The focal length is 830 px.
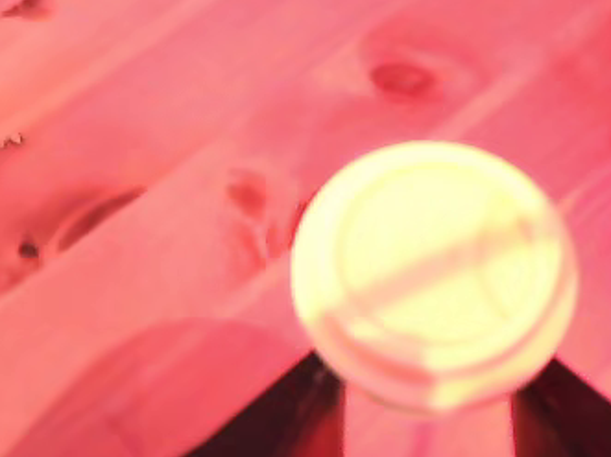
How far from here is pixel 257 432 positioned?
0.10 metres

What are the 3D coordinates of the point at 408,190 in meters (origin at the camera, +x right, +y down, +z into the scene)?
(0.013, -0.005, 0.103)

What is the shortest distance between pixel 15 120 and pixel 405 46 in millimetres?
136

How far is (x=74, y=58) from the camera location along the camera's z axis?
300 mm

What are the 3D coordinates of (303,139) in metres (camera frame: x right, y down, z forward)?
(-0.001, -0.030, 0.281)

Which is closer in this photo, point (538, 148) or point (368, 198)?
point (368, 198)

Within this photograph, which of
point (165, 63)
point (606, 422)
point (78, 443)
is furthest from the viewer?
point (165, 63)

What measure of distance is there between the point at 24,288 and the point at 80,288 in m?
0.02

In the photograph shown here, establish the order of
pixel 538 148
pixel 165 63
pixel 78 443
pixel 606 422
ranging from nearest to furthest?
pixel 606 422, pixel 78 443, pixel 538 148, pixel 165 63

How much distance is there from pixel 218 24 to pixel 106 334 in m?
0.12

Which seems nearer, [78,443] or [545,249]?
[545,249]

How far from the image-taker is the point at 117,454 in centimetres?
24.6

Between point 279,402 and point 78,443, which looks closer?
point 279,402

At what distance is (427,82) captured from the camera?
0.938 ft

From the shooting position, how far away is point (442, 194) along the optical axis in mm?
103

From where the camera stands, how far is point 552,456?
0.318ft

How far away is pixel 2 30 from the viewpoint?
307 mm

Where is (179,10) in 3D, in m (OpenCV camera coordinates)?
(-0.046, -0.080, 0.305)

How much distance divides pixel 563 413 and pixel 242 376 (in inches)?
6.39

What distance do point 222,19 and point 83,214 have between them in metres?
0.09

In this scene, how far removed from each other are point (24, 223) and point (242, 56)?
91 millimetres

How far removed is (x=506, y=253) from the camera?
9.9 centimetres

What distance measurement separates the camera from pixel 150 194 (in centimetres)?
27.7
